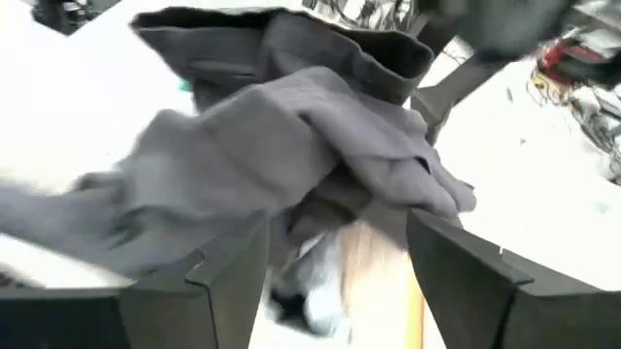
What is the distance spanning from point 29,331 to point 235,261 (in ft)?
0.13

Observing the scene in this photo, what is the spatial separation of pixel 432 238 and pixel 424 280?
0.01 metres

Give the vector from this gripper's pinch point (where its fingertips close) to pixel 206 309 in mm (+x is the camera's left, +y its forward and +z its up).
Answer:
(30, -53, -6)

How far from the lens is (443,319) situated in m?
0.08

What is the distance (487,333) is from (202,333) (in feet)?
0.19

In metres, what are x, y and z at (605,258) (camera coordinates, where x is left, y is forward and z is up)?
(-0.437, 0.463, -0.123)

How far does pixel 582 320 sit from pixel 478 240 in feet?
0.11

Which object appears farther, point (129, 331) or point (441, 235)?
point (441, 235)

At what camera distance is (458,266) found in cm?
7.6

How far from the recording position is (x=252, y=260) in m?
0.09

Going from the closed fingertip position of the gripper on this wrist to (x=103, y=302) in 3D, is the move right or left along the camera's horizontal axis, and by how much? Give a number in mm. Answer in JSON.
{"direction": "left", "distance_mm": 33}

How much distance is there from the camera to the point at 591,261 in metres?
0.46

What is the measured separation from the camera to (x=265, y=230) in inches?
3.87

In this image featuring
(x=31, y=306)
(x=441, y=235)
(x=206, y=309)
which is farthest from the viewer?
(x=441, y=235)

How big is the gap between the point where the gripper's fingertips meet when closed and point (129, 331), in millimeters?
80

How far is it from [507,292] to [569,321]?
0.040ft

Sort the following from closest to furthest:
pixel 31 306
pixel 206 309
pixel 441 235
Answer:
1. pixel 31 306
2. pixel 206 309
3. pixel 441 235

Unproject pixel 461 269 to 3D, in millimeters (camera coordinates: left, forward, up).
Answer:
(-36, 75, -23)

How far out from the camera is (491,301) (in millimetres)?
65

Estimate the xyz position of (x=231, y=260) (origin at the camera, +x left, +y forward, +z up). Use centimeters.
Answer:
(1.8, 6.9, -1.9)

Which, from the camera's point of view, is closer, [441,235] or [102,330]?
[102,330]

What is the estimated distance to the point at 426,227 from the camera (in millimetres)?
91

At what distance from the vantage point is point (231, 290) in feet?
0.23

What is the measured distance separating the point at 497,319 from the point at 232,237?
0.203ft

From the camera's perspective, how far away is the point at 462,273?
75 millimetres
